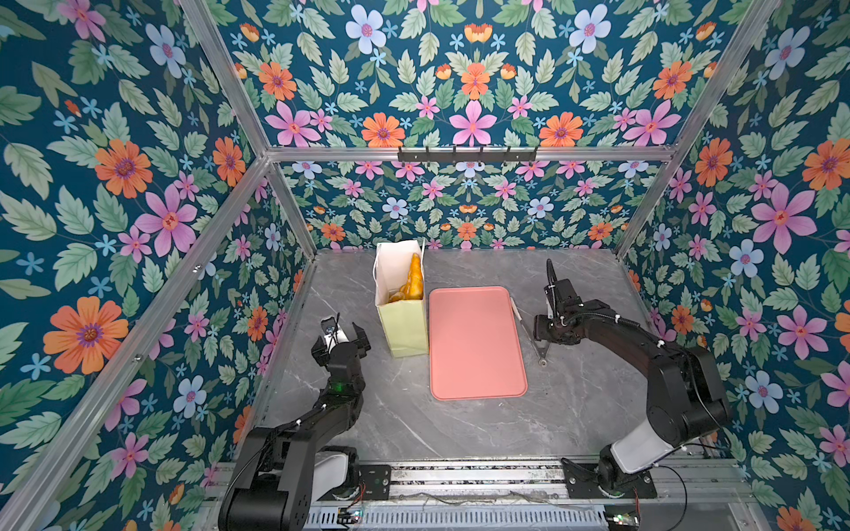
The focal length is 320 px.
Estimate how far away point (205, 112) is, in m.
0.746
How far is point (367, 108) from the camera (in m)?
0.856
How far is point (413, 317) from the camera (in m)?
0.795
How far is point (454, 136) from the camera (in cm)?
92.3
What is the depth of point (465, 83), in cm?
81.3
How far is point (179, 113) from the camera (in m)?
0.680
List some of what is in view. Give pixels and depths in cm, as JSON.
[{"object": "white and green paper bag", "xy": [404, 323], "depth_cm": 83.4}, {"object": "long braided bread", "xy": [413, 289], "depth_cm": 89.2}, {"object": "black hook rail", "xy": [426, 157], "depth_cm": 93.7}, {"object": "pink silicone tray", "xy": [476, 349], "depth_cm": 97.2}]
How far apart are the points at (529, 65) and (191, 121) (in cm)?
78.1
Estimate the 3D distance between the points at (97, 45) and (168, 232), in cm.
31.3
